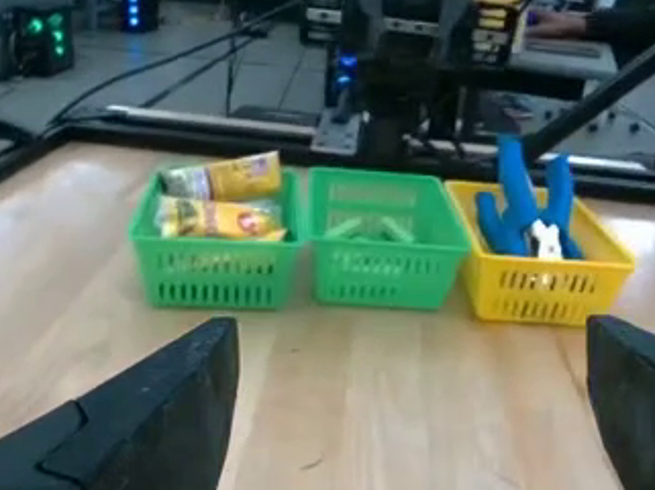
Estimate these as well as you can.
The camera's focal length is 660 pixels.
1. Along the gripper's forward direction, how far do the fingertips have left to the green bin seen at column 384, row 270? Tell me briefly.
Close to 0.323 metres.
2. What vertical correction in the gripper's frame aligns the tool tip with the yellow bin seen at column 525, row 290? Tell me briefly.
Move the gripper 0.144 metres down.
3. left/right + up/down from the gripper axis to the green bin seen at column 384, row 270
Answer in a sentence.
It's 0.015 metres right and 0.131 metres down in the gripper's frame.
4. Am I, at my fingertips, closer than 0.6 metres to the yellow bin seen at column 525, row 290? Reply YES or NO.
YES
